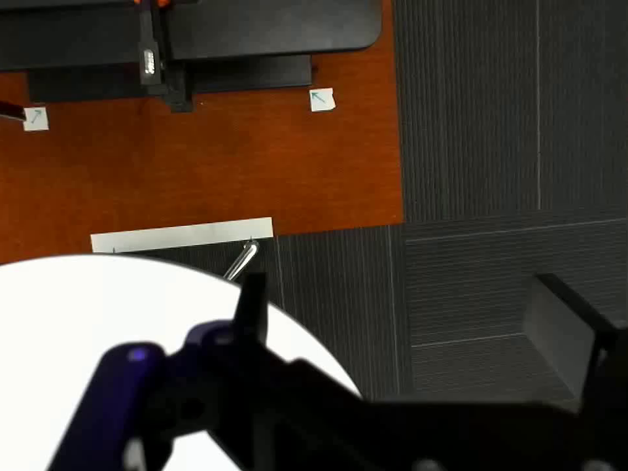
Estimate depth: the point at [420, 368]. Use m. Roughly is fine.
1.47
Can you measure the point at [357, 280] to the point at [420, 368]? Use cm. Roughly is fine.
34
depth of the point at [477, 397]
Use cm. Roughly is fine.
151
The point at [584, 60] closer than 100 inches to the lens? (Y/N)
Y
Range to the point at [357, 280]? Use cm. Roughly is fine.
140
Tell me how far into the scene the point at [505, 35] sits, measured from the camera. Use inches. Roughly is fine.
53
